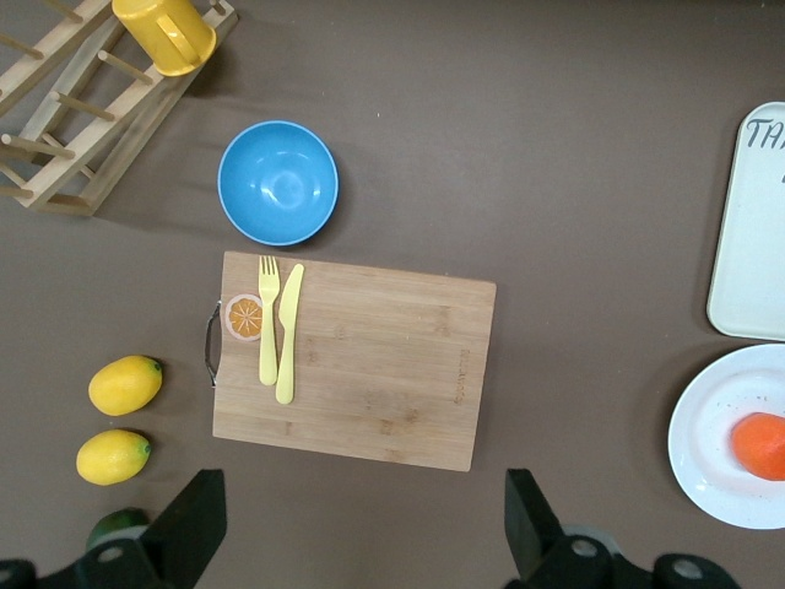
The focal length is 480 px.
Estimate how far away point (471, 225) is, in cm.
56.8
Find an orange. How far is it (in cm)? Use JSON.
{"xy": [758, 435], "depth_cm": 53.8}
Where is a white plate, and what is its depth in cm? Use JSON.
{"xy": [742, 383], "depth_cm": 56.7}
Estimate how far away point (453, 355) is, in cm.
57.1
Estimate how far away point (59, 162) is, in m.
0.505
